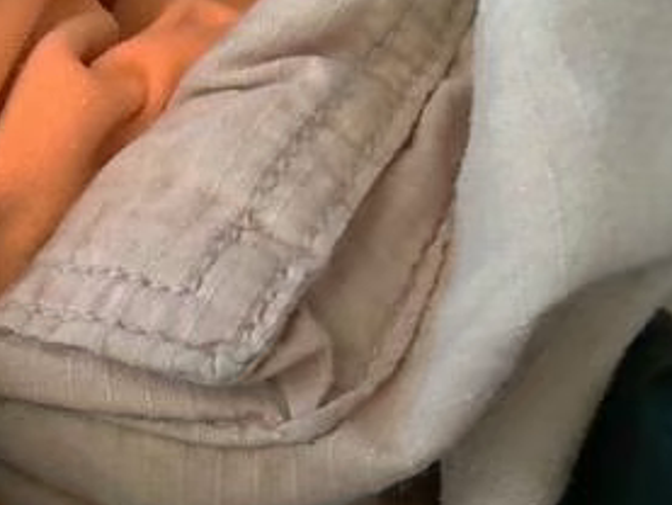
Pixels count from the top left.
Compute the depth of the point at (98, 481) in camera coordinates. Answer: 7.6 cm
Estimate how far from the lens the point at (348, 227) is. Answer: 7.8 cm
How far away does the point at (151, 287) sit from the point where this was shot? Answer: 7.5 cm
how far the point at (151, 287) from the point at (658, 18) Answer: 4.3 cm
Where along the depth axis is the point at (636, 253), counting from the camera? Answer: 7.1 cm
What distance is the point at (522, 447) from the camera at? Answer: 7.8 cm
